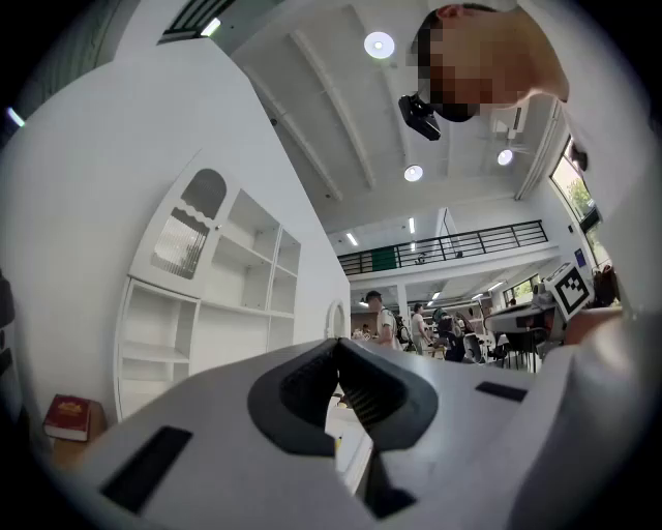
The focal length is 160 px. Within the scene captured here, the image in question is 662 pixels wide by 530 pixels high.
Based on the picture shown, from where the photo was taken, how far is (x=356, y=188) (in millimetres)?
5505

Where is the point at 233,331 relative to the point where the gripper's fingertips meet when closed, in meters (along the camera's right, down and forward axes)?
(-0.668, 0.396, 0.756)

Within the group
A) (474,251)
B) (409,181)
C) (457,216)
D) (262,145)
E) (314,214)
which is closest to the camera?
(262,145)

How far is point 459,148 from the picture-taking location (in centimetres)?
356.7

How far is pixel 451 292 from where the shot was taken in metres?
5.428

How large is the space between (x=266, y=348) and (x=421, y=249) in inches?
190.59

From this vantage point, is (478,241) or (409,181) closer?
(478,241)

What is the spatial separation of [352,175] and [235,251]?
17.484 ft

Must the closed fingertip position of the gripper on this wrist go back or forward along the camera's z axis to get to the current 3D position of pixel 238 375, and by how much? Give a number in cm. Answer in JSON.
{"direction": "back", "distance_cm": 5.2}

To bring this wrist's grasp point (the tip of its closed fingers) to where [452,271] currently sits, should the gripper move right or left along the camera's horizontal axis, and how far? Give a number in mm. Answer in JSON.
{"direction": "right", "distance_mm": 3323}

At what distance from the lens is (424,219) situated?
18.167ft

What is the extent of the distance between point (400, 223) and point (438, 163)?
2584mm

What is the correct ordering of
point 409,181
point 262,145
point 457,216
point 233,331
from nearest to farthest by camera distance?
point 233,331 < point 262,145 < point 457,216 < point 409,181

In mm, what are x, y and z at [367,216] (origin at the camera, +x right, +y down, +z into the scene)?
(1213, -1682, 5470)

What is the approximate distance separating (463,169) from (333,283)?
20.322 ft

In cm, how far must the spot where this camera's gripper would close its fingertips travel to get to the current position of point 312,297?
175.5

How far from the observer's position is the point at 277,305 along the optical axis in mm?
1177

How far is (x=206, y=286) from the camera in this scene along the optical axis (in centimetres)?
74.0

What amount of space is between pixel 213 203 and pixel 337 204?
5.789 meters

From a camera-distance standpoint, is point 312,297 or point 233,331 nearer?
point 233,331

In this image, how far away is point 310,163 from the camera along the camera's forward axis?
454.9cm

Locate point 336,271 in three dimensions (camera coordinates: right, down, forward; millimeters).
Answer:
(40, 147, 2611)

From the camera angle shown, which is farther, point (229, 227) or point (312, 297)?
point (312, 297)

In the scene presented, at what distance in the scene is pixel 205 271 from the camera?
21.44 inches

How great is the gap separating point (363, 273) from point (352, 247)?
2.220 meters

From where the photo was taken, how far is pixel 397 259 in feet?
15.261

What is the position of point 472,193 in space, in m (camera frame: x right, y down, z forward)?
(4.999, -2.544, 4.274)
